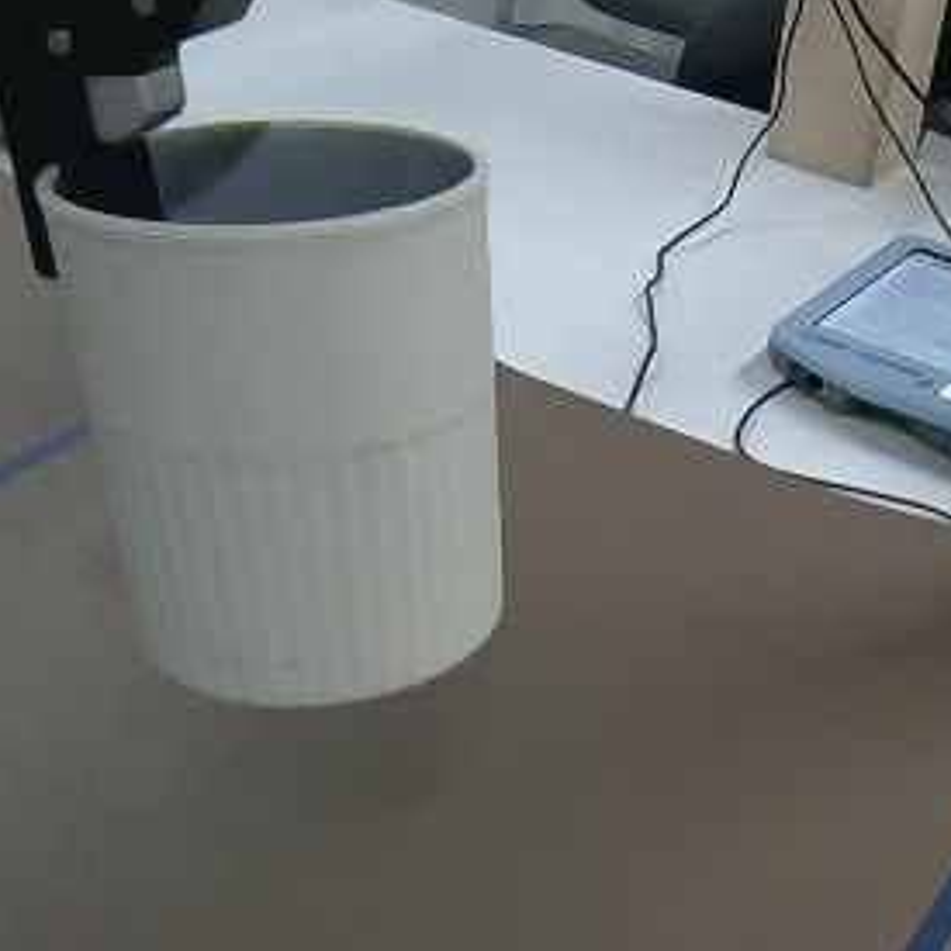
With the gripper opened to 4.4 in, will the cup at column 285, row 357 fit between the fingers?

yes

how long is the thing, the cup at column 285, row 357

5.3 in

